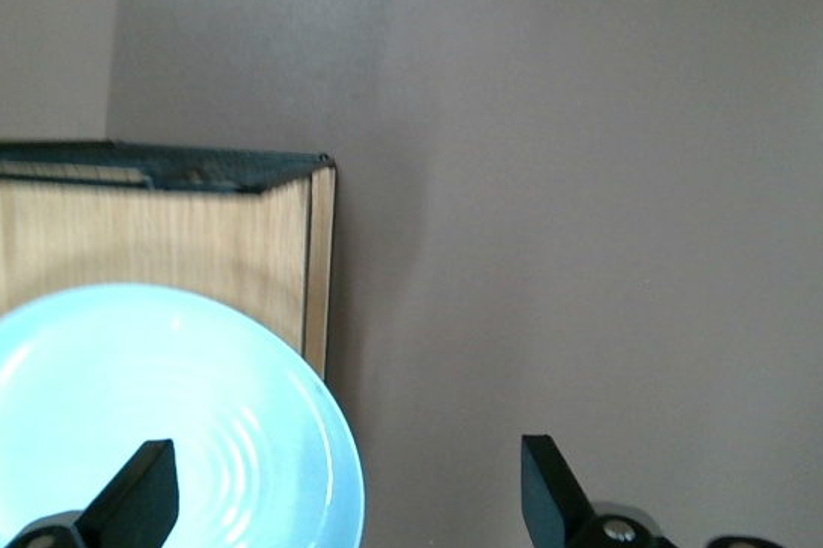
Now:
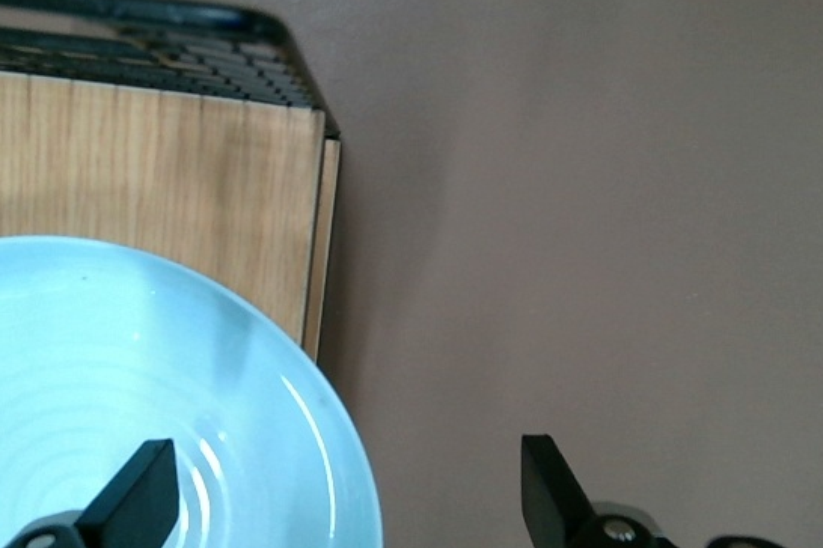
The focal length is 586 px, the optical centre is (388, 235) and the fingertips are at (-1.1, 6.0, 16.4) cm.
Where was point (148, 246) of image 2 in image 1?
[187, 282]
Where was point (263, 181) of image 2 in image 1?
[266, 234]
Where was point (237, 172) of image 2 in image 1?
[247, 229]
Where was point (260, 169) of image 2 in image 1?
[263, 226]
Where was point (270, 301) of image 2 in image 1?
[277, 318]
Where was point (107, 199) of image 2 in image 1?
[156, 250]
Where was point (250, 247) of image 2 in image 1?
[260, 280]
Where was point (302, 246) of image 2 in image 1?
[297, 278]
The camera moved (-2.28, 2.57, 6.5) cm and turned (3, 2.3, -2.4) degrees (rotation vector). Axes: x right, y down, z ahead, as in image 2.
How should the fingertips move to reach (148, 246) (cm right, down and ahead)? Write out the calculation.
Match in image 1: (187, 282)
Lens distortion: small
Corrected for the turn = (187, 282) rotated by (-3, -2.3, 2.4) degrees = (157, 305)
Disparity in y = 305 - 246 = 59 px
Pixels from centre = 305 - 235 = 70 px
Depth = (focal length · move down - pixels from centre · move ahead) / disparity = (586 · 2.57 - 70 · 6.5) / 59 = (1506.02 - 455) / 59 = 1051.02 / 59 = 17.8 cm
Right of the camera = (x - centre x) · depth / focal length = (148 - 388) · 17.8 / 586 = -7.3 cm
Down from the camera = (y - centre y) · depth / focal length = (246 - 235) · 17.8 / 586 = 0.3 cm
Offset = (right, down, depth) - fingertips = (-7.3, 0.3, 17.8) - (-1.1, 6.0, 16.4) = (-6.2, -5.7, 1.4) cm
Would closing now pinch that exact spot? no
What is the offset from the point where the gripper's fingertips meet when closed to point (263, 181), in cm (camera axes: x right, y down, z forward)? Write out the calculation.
Match in image 1: (266, 234)
Lens distortion: small
Corrected for the turn = (266, 234) rotated by (-3, -2.3, 2.4) degrees = (241, 259)
Disparity in y = 259 - 181 = 78 px
Pixels from centre = 259 - 235 = 24 px
Depth = (focal length · move down - pixels from centre · move ahead) / disparity = (586 · 2.57 - 24 · 6.5) / 78 = (1506.02 - 156) / 78 = 1350.02 / 78 = 17.3 cm
Right of the camera = (x - centre x) · depth / focal length = (263 - 388) · 17.3 / 586 = -3.7 cm
Down from the camera = (y - centre y) · depth / focal length = (181 - 235) · 17.3 / 586 = -1.6 cm
Offset = (right, down, depth) - fingertips = (-3.7, -1.6, 17.3) - (-1.1, 6.0, 16.4) = (-2.6, -7.6, 0.9) cm
Would closing now pinch that exact spot? no
